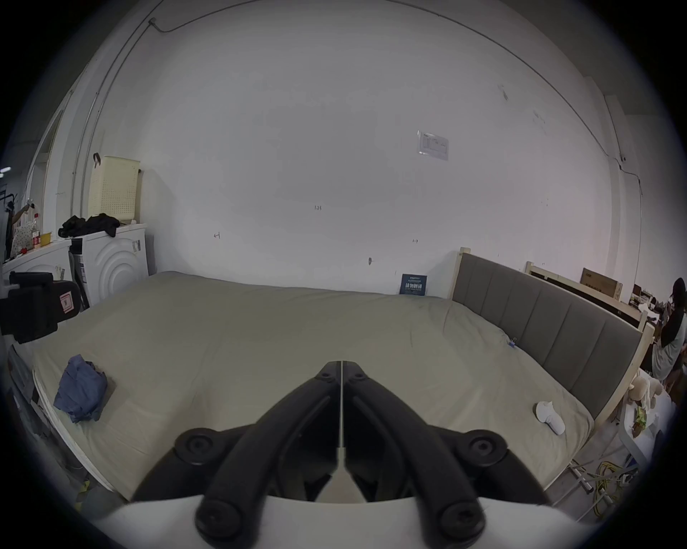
> How far away from the viewer does the surface at 452,290 sit in cm? Roughly is fine.
The depth is 123 centimetres.
> How far away from the viewer does the surface at 301,341 sit in cm? Roughly is fine.
The depth is 64 centimetres.
> How far away from the viewer does the surface at 401,102 sit in cm? Roughly is fine.
The depth is 95 centimetres.
> How far away from the viewer does the surface at 237,389 sit in cm? Roughly is fine.
The depth is 40 centimetres.
> How far away from the viewer does the surface at 203,175 sit in cm? Roughly is fine.
The depth is 100 centimetres.
> How far away from the viewer does the surface at 381,407 sit in cm? Roughly is fine.
The depth is 6 centimetres.
> distance camera the surface at 453,292
(Unit: cm) Roughly is fine.
121 centimetres.
> what's the real distance the surface at 453,292 to the surface at 301,341
(Unit: cm) Roughly is fine.
roughly 104 centimetres
